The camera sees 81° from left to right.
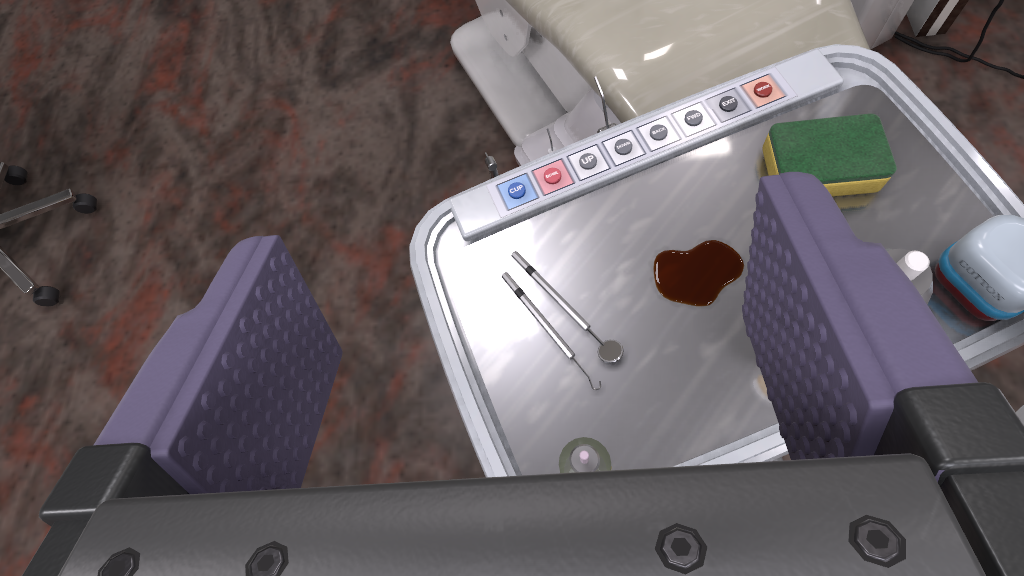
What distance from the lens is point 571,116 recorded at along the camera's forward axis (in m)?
1.239

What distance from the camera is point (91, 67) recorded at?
175.3 centimetres

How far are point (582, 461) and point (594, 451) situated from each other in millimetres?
15

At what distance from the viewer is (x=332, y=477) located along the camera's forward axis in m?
1.214

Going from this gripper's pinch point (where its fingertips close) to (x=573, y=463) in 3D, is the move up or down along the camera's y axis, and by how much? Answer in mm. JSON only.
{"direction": "down", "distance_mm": 123}

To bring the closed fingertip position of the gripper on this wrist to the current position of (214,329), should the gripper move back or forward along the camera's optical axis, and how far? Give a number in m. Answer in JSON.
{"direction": "back", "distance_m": 0.025}

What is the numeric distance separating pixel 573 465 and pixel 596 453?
0.018 meters

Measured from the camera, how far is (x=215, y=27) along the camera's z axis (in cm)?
175.5

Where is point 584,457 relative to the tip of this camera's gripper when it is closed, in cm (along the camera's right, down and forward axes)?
(4.5, 11.3, 26.2)

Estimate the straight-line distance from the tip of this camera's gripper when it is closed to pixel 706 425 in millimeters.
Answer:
401

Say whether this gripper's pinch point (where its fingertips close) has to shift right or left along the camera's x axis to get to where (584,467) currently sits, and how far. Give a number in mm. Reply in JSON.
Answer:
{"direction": "right", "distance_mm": 47}

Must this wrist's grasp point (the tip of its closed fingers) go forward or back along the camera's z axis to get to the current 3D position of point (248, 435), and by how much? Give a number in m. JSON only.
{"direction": "back", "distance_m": 0.024}

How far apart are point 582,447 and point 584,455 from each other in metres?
0.023

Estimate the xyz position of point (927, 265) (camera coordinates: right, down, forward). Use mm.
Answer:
(238, -13, 346)

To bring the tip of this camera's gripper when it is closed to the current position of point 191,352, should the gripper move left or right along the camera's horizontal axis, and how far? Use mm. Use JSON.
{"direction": "left", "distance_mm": 56}

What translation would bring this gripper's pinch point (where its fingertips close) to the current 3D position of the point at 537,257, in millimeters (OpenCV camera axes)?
(22, -26, 428)

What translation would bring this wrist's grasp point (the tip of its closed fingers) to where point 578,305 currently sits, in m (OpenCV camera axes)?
(0.057, 0.018, 0.405)

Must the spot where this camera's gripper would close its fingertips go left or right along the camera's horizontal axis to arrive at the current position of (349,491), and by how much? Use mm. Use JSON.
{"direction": "left", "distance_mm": 21}

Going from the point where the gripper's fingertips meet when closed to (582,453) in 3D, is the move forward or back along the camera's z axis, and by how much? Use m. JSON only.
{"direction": "forward", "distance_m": 0.263}

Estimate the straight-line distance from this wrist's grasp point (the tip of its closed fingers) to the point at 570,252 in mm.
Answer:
430
